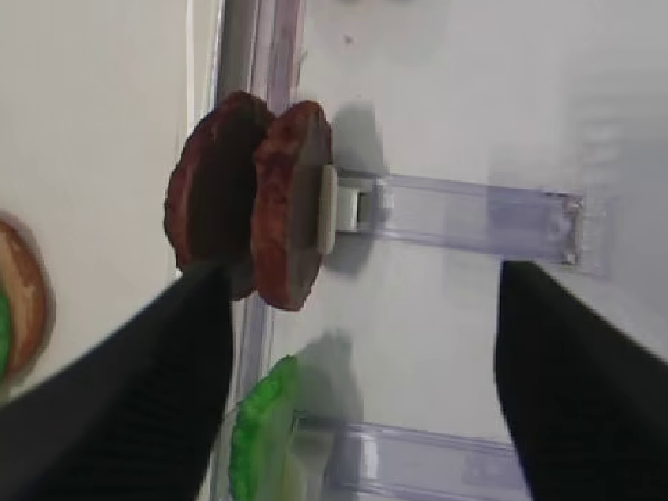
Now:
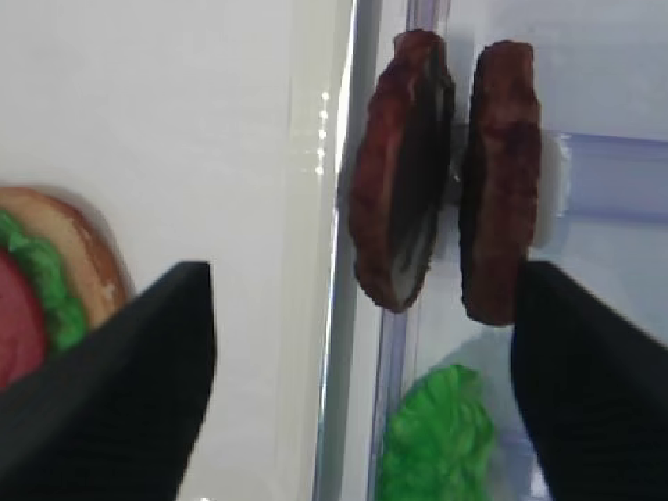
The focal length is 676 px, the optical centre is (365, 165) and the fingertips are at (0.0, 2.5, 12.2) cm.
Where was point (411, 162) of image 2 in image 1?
[217, 184]
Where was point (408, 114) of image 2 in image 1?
[208, 148]
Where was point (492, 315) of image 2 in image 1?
[274, 297]
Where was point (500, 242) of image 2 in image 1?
[264, 238]
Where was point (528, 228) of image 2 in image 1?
[280, 228]
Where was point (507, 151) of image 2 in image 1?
[266, 173]
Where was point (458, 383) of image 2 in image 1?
[286, 369]
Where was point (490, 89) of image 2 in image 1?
[270, 132]
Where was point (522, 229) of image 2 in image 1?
[276, 229]
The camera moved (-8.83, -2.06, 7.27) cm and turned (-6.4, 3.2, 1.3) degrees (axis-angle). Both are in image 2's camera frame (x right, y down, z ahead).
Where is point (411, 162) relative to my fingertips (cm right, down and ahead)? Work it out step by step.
In image 1: (217, 184)
Lens distortion: small
With the camera's turn undone = (217, 184) rotated by (6.4, -3.2, -1.3) degrees = (176, 112)
Shift in x = 176 - 411 = -235 px
Pixels from centre = 176 - 365 = -189 px
Depth = (focal length * move right - pixels from centre * move ahead) / shift = (676 * (-8.83) - (-189) * 7.27) / (-235) = (-5969.08 - (-1374.03)) / (-235) = -4595.05 / (-235) = 19.6 cm
Right of the camera = (x - centre x) * depth / focal length = (411 - 365) * 19.6 / 676 = 1.3 cm
Down from the camera = (y - centre y) * depth / focal length = (162 - 165) * 19.6 / 676 = -0.1 cm
Offset = (right, down, depth) - fingertips = (1.3, -0.1, 19.6) - (0.0, 2.5, 12.2) = (1.3, -2.6, 7.4) cm
Between the fingers? no
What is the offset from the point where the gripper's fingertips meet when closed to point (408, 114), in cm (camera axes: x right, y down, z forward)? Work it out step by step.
In image 1: (208, 148)
Lens distortion: small
With the camera's turn undone = (208, 148) rotated by (6.4, -3.2, -1.3) degrees = (165, 75)
Shift in x = 165 - 408 = -243 px
Pixels from centre = 165 - 365 = -200 px
Depth = (focal length * move right - pixels from centre * move ahead) / shift = (676 * (-8.83) - (-200) * 7.27) / (-243) = (-5969.08 - (-1454)) / (-243) = -4515.08 / (-243) = 18.6 cm
Right of the camera = (x - centre x) * depth / focal length = (408 - 365) * 18.6 / 676 = 1.2 cm
Down from the camera = (y - centre y) * depth / focal length = (114 - 165) * 18.6 / 676 = -1.4 cm
Offset = (right, down, depth) - fingertips = (1.2, -1.4, 18.6) - (0.0, 2.5, 12.2) = (1.2, -3.9, 6.4) cm
Between the fingers? no
